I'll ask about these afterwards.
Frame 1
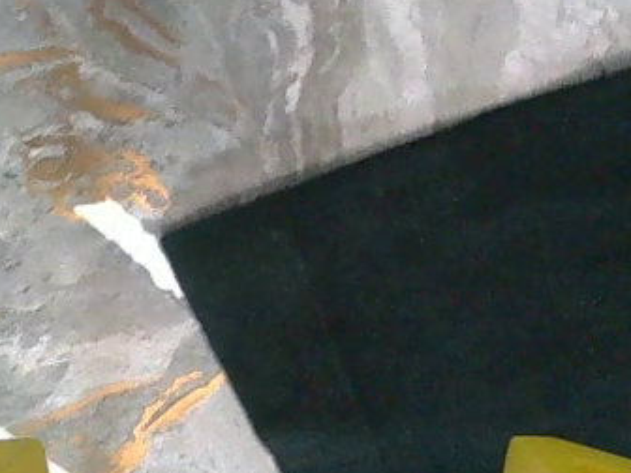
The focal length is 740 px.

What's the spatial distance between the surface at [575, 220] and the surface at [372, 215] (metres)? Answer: 0.039 m.
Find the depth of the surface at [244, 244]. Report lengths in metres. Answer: 0.133 m.
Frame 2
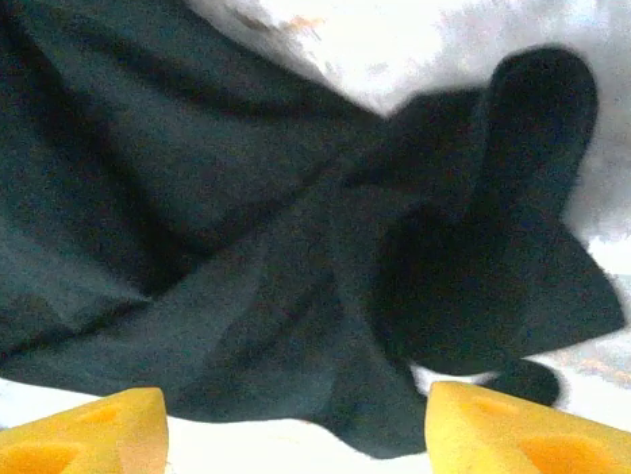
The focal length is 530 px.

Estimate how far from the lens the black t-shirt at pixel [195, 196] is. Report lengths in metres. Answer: 0.239 m.
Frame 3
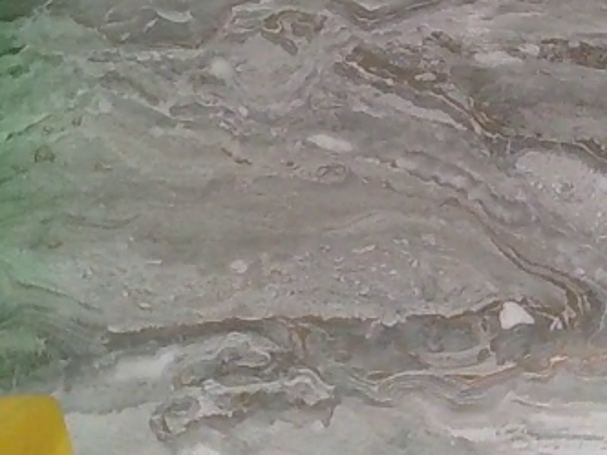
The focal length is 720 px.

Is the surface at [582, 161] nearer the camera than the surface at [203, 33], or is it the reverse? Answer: The surface at [582, 161].
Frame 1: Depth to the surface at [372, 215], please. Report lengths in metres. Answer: 0.134 m.
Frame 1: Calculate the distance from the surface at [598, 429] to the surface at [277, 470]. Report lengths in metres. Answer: 0.070 m.
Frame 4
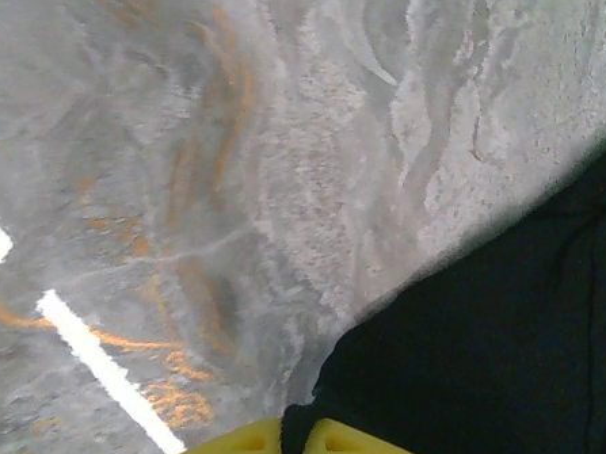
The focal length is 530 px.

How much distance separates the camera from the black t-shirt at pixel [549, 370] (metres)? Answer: 0.194 m.
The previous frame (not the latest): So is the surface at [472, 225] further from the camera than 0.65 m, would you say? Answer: No.
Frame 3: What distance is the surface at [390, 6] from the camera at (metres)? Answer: 0.587 m.
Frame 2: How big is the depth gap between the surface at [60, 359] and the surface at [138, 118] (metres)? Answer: 0.074 m.
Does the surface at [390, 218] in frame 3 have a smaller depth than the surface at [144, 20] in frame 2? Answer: No.
